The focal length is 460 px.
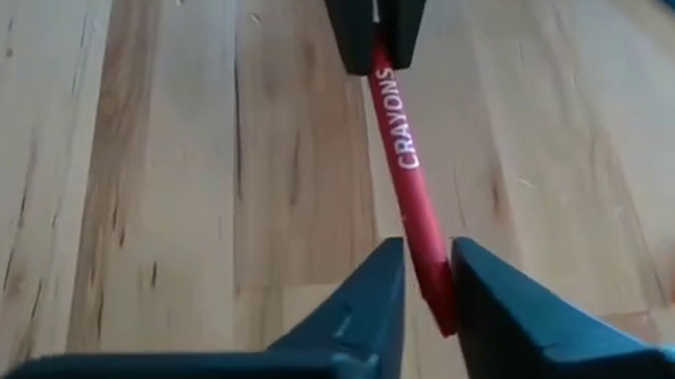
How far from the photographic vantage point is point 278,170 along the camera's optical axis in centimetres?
14.8

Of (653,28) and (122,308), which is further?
(653,28)

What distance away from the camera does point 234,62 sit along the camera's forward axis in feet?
0.534

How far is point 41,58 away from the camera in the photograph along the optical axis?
0.163 meters

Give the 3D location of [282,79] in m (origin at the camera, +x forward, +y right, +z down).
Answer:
(0.160, -0.019, -0.038)

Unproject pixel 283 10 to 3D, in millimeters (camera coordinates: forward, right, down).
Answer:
(171, -20, -66)

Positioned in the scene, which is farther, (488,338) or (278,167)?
(278,167)

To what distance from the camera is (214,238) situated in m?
0.141

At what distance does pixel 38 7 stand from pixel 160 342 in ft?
0.415

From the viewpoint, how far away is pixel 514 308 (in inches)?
2.66

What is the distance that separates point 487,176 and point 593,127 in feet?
0.148

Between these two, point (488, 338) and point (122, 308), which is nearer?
point (488, 338)

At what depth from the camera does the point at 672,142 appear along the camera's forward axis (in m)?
0.151

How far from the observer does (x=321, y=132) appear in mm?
153

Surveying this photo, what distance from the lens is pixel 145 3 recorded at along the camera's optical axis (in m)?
0.172

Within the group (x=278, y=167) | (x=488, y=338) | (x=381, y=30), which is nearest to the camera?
(x=488, y=338)

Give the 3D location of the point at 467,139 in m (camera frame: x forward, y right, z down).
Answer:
(0.152, 0.044, -0.017)

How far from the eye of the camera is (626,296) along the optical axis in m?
0.132

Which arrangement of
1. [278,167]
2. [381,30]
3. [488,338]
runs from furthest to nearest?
[278,167]
[381,30]
[488,338]

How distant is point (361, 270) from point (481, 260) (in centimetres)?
2.4

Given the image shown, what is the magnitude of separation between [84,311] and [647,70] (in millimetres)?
205

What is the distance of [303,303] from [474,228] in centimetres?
5.7
